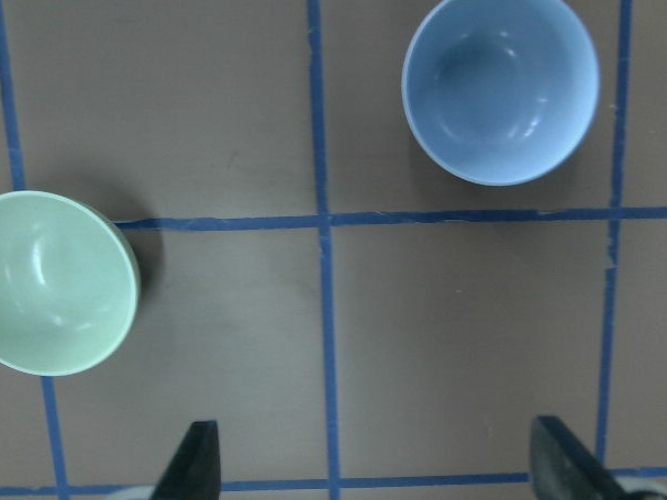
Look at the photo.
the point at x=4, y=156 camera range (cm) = 40
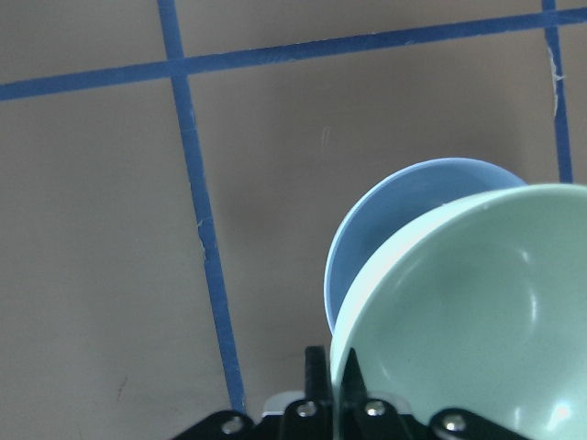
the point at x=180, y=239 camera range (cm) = 26
